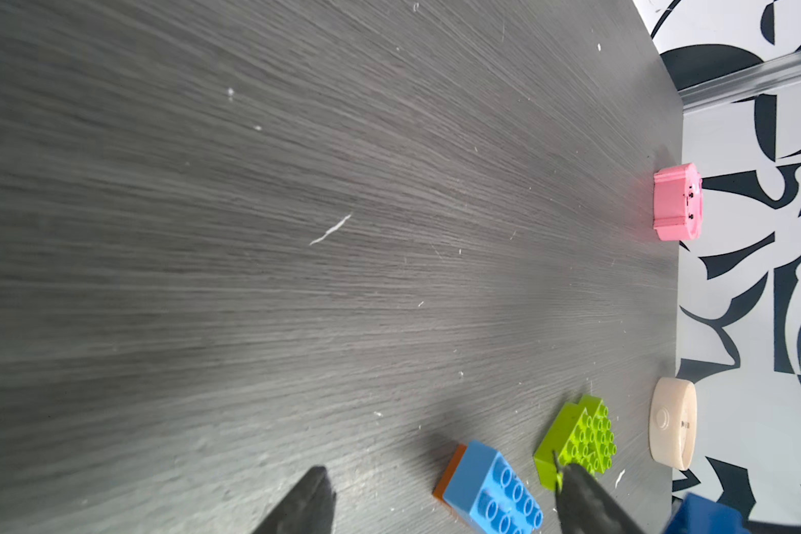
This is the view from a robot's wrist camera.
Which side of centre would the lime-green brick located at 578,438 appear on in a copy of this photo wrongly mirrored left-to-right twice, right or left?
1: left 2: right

2

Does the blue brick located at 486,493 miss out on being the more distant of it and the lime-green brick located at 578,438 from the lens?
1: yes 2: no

1

